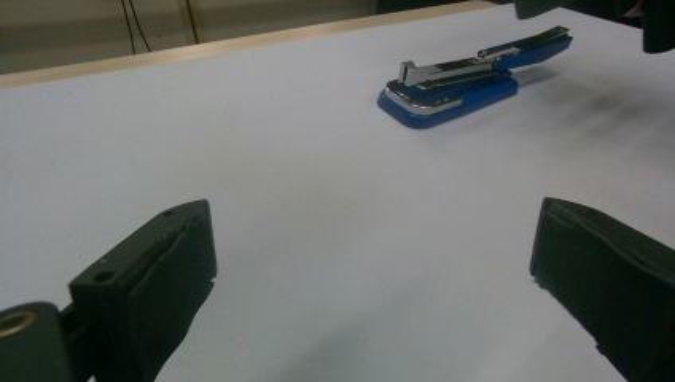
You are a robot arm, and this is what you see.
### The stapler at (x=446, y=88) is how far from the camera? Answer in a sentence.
The stapler at (x=446, y=88) has a depth from the camera of 284 mm.

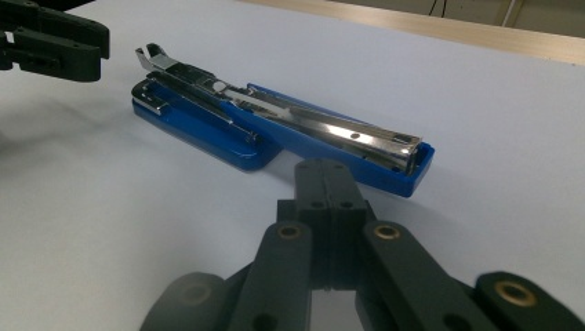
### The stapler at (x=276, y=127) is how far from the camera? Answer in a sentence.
The stapler at (x=276, y=127) has a depth from the camera of 154 mm.

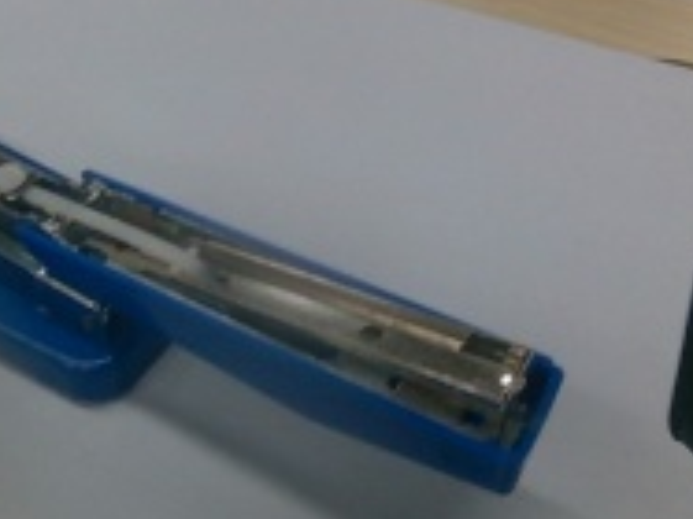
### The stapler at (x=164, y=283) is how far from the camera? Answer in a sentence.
The stapler at (x=164, y=283) has a depth from the camera of 160 mm.

